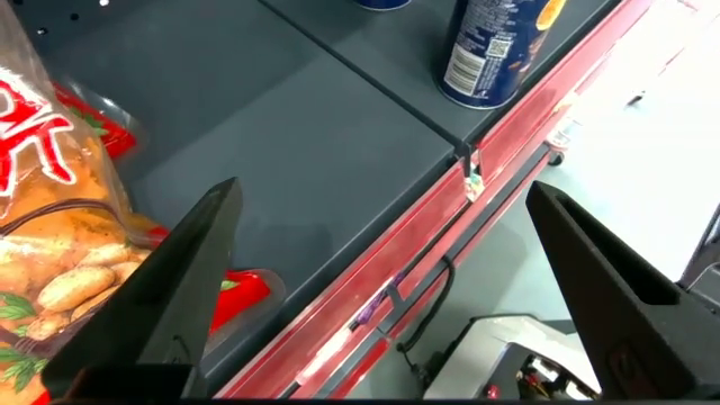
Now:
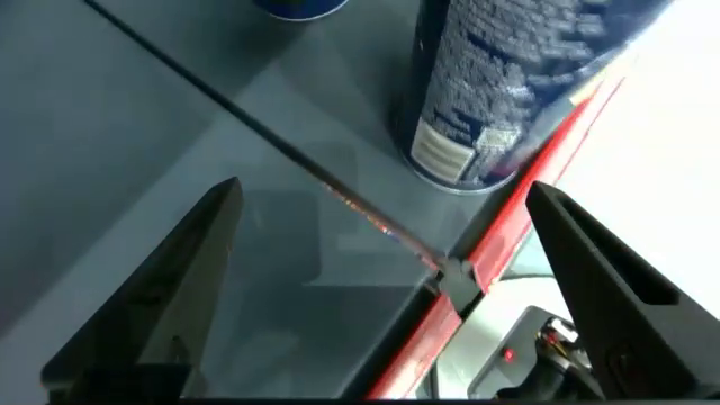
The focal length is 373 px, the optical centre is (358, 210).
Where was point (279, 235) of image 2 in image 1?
[356, 119]
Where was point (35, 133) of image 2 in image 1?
[202, 50]
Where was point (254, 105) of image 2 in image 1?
[344, 51]
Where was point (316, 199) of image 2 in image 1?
[381, 103]
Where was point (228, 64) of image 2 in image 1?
[329, 28]
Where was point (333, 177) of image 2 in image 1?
[393, 93]
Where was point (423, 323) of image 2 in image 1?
[446, 174]
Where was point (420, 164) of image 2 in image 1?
[450, 86]
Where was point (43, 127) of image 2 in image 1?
[207, 47]
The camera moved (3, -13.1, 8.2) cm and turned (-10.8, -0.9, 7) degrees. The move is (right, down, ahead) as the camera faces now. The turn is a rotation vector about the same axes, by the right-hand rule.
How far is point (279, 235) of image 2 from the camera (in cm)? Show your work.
Match in image 1: (356, 119)
Lens distortion: small
With the camera's turn undone = (356, 119) rotated by (10.8, 0.9, -7) degrees = (346, 41)
Shift in y = 41 - 235 = -194 px
Pixels from centre = 41 - 210 = -169 px
Depth = (focal length × move down - pixels from centre × move ahead) / shift = (373 × (-13.1) - (-169) × 8.2) / (-194) = (-4886.3 - (-1385.8)) / (-194) = -3500.5 / (-194) = 18.0 cm
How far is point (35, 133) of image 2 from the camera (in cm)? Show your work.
Match in image 1: (202, 50)
Lens distortion: small
With the camera's turn undone = (202, 50) rotated by (10.8, 0.9, -7) degrees = (169, -17)
Shift in y = -17 - 133 = -150 px
Pixels from centre = -17 - 210 = -227 px
Depth = (focal length × move down - pixels from centre × move ahead) / shift = (373 × (-13.1) - (-227) × 8.2) / (-150) = (-4886.3 - (-1861.4)) / (-150) = -3024.9 / (-150) = 20.2 cm
